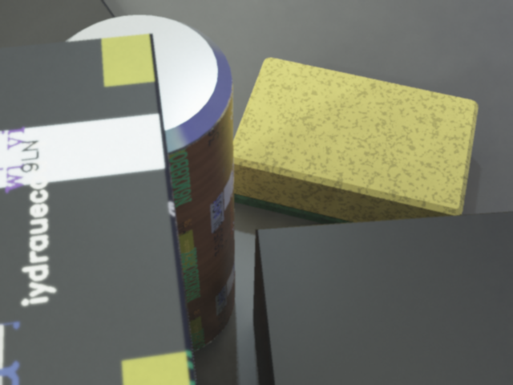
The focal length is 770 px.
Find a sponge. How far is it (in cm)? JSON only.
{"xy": [350, 147], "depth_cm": 32.4}
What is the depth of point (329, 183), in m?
0.315
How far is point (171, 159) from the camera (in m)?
0.199
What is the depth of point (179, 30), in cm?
21.6
